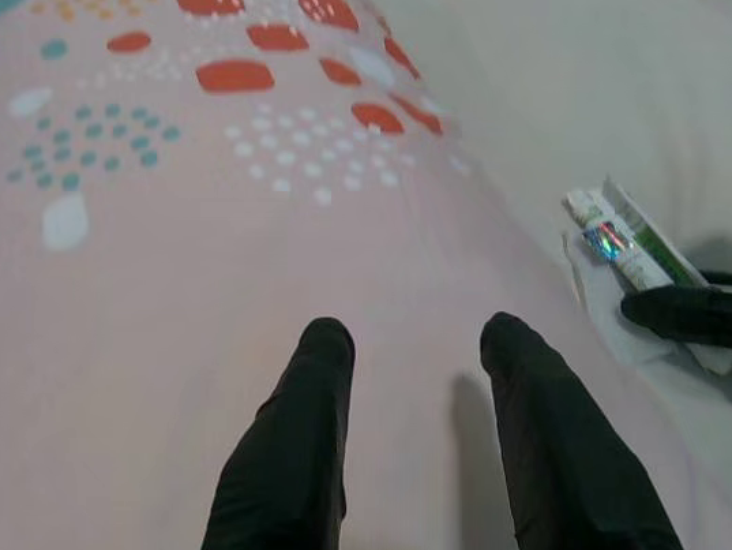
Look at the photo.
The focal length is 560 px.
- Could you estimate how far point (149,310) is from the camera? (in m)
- 0.160 m.
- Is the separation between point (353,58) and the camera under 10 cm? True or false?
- False.
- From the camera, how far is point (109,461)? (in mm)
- 137 mm.
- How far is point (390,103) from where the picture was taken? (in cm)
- 24.5 cm.
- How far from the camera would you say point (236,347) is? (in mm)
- 152 mm.
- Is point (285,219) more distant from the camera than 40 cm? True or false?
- False.
